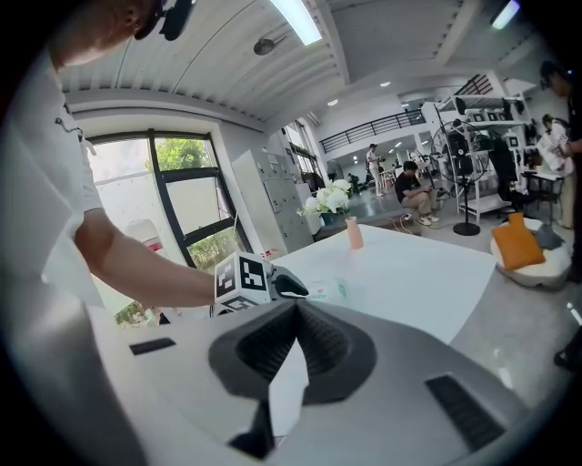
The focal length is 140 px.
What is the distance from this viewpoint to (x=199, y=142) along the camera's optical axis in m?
1.709

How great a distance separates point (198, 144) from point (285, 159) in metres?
1.474

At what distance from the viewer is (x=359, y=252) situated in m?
0.527

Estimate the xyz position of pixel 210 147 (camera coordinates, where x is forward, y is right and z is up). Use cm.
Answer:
(180.7, -136.2, 133.8)

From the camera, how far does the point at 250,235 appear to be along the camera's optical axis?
212.6cm

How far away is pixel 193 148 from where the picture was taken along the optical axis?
5.339 ft

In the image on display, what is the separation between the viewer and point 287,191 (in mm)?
2154

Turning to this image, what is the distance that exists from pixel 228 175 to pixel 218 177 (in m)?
0.185

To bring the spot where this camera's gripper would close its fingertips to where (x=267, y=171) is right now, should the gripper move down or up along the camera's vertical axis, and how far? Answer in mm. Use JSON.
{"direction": "up", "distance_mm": 883}

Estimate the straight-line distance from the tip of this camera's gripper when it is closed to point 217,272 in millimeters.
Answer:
163

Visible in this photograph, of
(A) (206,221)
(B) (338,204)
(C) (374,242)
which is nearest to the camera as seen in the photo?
(B) (338,204)

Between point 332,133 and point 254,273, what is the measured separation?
19.910 ft

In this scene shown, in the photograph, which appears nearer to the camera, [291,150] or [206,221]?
[206,221]

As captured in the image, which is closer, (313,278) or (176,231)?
(313,278)

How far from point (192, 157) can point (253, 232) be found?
1.506m

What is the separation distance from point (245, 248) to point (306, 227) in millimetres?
1134

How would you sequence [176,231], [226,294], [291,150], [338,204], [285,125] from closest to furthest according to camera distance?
[226,294], [338,204], [176,231], [285,125], [291,150]

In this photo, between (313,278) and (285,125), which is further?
(285,125)

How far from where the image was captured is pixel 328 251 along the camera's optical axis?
0.640 metres

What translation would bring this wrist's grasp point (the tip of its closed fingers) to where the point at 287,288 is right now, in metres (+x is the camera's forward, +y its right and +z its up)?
(0.203, -0.010, -0.082)

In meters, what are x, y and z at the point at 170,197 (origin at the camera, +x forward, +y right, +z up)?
(1.322, -1.534, 0.418)

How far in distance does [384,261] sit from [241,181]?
1.948m

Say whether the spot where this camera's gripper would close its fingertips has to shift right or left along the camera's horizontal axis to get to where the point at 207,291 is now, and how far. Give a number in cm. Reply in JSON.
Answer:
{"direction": "left", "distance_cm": 16.3}

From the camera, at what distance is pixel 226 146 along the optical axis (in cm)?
177.5

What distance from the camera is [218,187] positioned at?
1.969 m

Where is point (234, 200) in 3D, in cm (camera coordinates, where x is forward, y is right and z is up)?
(202.1, -95.5, 47.5)

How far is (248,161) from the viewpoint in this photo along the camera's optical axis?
1650mm
